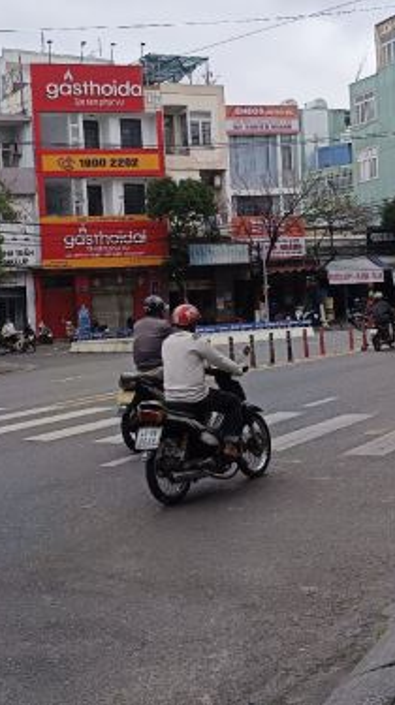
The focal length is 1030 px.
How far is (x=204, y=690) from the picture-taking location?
4.65m

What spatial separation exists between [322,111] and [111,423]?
50.8 metres

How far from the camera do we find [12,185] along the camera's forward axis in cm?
4605

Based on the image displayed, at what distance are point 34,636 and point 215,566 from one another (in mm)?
1627

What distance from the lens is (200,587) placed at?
621cm

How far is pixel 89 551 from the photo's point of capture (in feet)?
23.1

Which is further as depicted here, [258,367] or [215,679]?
[258,367]

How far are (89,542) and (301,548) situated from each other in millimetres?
1487

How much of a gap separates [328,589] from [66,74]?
1718 inches

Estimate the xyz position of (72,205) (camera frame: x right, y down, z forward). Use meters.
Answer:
(-5.84, -6.86, 47.50)

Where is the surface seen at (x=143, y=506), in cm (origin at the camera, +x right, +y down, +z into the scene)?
(-44, 126, 852)

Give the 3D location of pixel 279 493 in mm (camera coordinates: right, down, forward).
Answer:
(700, 1207, 8953)

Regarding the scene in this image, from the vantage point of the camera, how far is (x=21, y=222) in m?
44.5

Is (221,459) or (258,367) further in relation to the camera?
(258,367)

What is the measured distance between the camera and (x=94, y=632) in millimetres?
5411

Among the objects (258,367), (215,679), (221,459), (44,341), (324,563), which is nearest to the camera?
(215,679)

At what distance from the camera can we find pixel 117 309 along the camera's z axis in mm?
48990

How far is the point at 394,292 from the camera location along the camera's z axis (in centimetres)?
5052

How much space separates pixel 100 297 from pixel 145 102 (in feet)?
31.7

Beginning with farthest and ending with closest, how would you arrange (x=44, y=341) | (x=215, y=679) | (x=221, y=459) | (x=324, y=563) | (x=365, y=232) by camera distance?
(x=365, y=232) → (x=44, y=341) → (x=221, y=459) → (x=324, y=563) → (x=215, y=679)

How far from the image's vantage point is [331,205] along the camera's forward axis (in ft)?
167

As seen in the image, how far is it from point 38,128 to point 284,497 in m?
40.4
